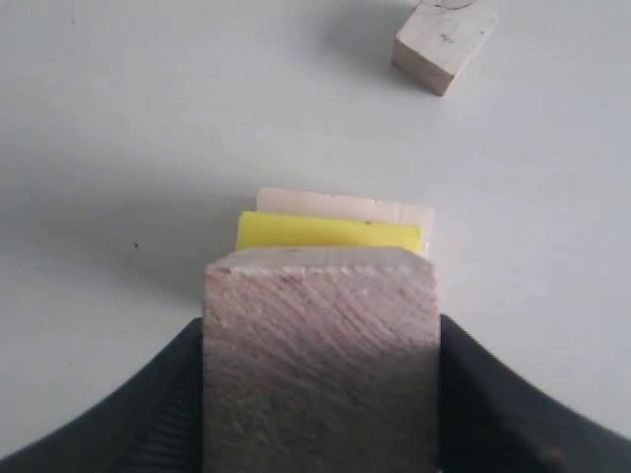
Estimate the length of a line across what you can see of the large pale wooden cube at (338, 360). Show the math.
Real span ≈ 4.5 cm
Edges: (204, 360), (438, 360)
Span in the image = 438 − 204 = 234 px
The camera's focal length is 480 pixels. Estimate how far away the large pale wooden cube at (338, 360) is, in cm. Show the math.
Depth = focal length × real span ÷ span in the image = 480 × 4.5 ÷ 234 = 9.2 cm
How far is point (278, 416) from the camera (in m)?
0.075
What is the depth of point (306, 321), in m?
0.094
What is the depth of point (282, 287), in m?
0.094
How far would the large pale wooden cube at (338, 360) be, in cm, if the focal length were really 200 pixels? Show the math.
Depth = focal length × real span ÷ span in the image = 200 × 4.5 ÷ 234 = 3.8 cm
